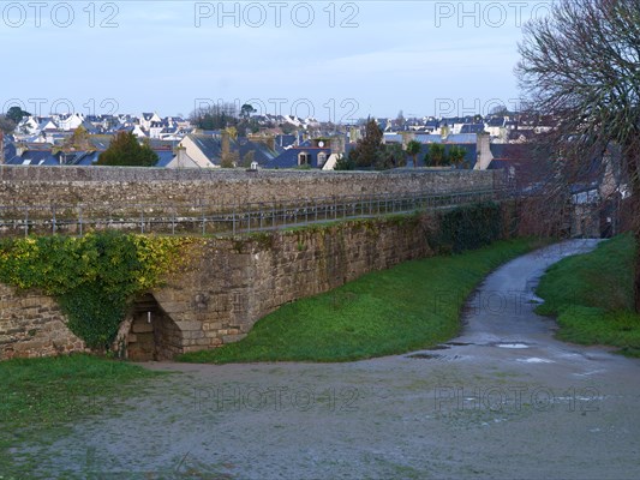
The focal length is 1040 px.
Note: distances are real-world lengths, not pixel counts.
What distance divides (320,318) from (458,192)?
71.3 ft

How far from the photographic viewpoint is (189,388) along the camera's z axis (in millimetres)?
19872

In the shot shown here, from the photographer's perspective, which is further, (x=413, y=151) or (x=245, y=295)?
(x=413, y=151)

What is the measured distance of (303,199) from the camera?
30.7 metres

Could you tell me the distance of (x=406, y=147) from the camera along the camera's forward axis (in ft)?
240

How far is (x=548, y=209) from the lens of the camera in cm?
2695

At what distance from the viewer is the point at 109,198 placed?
78.6ft

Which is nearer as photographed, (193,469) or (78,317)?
(193,469)

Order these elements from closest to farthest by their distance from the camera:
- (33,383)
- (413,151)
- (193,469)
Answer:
(193,469)
(33,383)
(413,151)

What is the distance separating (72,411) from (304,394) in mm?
4383

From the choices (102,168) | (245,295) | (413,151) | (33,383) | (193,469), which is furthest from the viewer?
(413,151)

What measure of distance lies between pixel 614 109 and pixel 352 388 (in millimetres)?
10217

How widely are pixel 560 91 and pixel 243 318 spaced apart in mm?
10010

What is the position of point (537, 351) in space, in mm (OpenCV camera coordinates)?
(5084, 2598, 24305)

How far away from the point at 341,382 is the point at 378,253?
12.0m

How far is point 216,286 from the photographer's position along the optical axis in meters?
23.1

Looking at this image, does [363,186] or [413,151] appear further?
[413,151]

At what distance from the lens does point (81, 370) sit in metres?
20.4

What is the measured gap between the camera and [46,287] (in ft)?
68.5

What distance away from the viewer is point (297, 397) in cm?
1928

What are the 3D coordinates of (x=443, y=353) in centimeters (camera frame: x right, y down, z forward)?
(284, 261, 2388)

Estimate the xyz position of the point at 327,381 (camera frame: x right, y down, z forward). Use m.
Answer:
(0.14, 2.82, 20.77)

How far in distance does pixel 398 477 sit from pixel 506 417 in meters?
3.96
